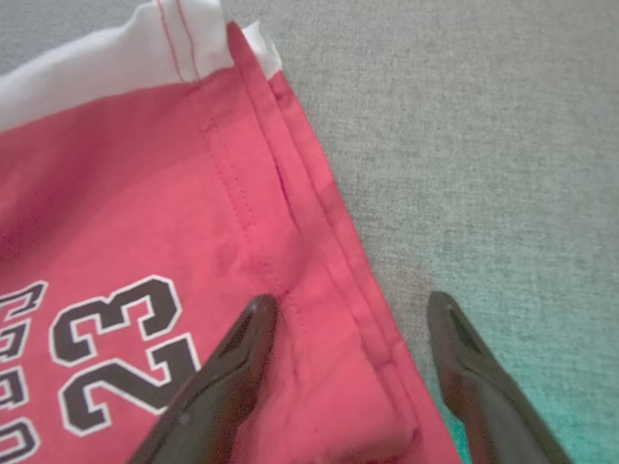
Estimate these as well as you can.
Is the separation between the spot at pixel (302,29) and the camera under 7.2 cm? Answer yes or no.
No.
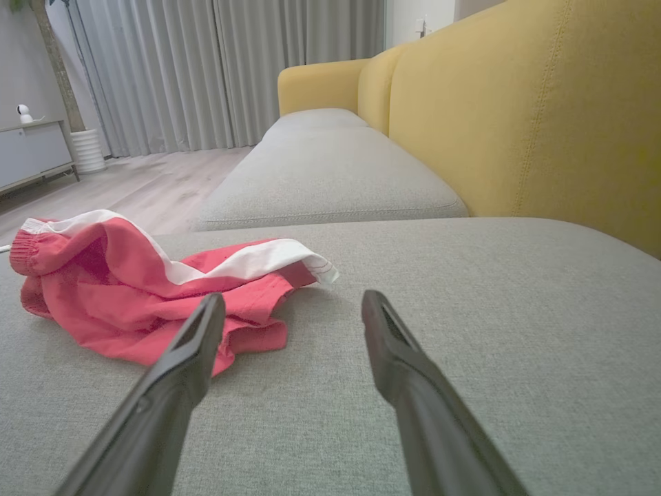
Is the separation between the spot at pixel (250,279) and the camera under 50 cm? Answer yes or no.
Yes.
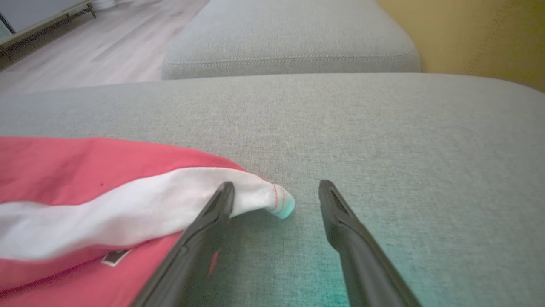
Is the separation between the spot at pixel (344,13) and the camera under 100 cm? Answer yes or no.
Yes.
